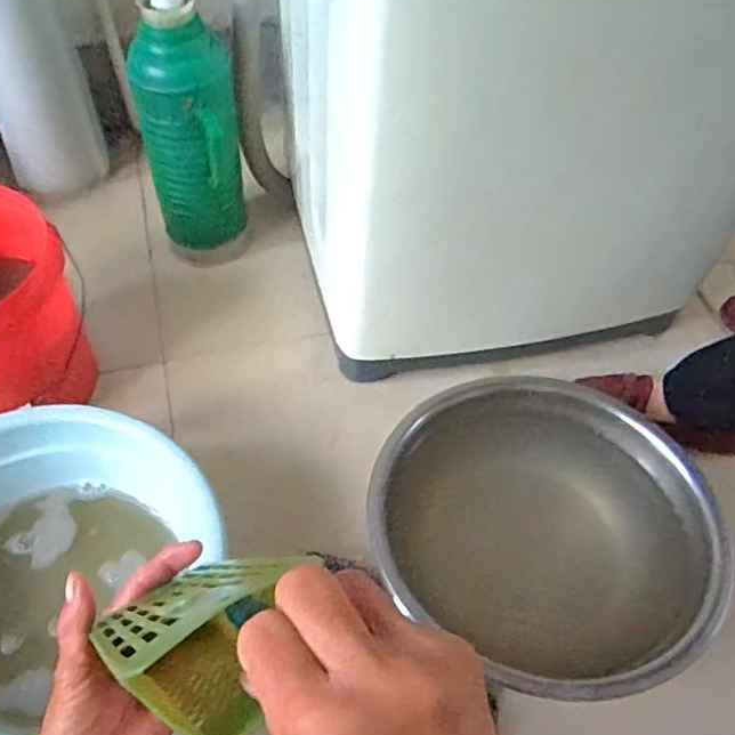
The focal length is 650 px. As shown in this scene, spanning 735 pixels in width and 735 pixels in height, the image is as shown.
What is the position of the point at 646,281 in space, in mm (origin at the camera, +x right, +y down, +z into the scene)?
(339, -97, 866)

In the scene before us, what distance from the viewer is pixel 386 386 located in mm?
885

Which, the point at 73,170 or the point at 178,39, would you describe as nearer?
the point at 178,39

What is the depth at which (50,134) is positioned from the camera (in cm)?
104.0

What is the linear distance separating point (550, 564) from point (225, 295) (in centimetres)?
60.0

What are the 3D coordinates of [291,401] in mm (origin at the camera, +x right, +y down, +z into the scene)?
(-108, 52, 890)

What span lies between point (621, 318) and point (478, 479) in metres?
0.300

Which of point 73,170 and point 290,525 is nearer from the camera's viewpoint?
point 290,525

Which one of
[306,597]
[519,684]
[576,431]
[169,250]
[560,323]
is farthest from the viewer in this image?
[169,250]

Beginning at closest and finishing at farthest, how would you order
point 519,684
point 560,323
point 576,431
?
point 519,684
point 576,431
point 560,323

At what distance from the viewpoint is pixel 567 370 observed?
964mm

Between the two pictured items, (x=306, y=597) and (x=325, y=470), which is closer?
(x=306, y=597)

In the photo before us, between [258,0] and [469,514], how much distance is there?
2.283 ft

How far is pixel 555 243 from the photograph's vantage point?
2.755 ft

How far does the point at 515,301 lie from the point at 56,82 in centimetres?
75.6

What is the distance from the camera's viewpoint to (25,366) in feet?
2.305

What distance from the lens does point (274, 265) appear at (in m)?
1.023

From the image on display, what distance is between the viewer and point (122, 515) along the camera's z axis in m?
0.714

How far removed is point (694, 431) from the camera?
817mm

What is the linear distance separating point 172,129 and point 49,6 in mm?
291

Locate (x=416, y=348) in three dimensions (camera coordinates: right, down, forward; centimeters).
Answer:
(5.9, -1.7, 86.1)

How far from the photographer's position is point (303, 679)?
178 millimetres

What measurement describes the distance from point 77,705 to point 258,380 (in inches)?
24.63
